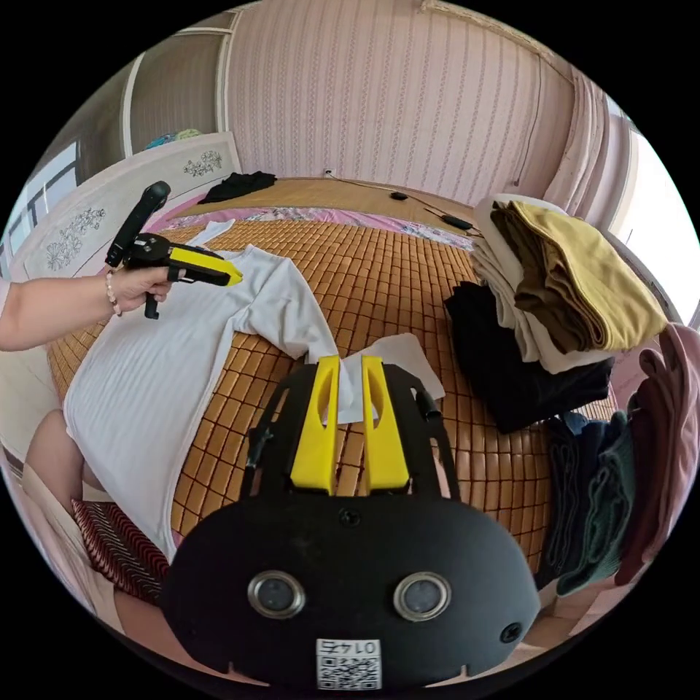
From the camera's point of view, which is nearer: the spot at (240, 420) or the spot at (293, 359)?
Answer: the spot at (240, 420)
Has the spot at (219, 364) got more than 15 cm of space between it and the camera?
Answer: yes
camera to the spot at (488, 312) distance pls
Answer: 22.9 cm
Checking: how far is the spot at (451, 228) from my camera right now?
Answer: 60.7 cm
